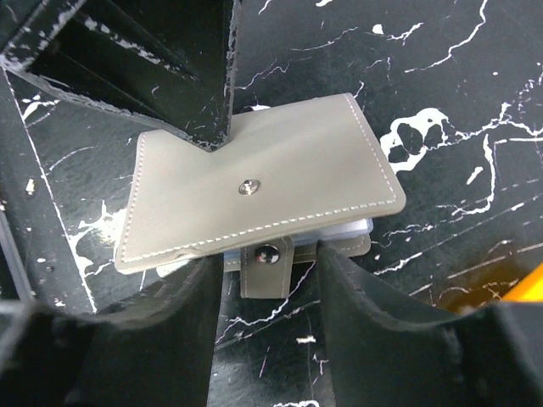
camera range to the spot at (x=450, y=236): 16 cm.
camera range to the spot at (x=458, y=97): 17 cm.
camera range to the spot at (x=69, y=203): 17 cm.
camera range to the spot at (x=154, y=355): 6 cm.
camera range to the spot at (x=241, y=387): 16 cm.
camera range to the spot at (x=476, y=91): 17 cm.
